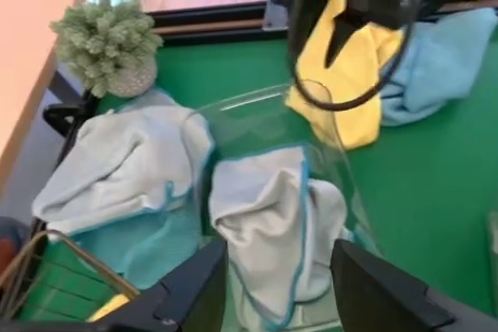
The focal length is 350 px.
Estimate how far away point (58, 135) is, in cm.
59.7
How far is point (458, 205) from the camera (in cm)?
39.4
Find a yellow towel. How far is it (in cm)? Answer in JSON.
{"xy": [348, 78], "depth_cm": 45.0}
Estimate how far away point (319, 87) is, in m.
0.457
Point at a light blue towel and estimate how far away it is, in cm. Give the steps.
Pixel: (434, 78)
Edge pixels: (407, 51), (471, 85)
Span in the image = sqrt((471 - 407)^2 + (85 - 51)^2) = 72 px
Real span: about 9.0 cm
Distance from the camera = focal length * real span / span in the image = 350 * 9.0 / 72 = 43.8 cm
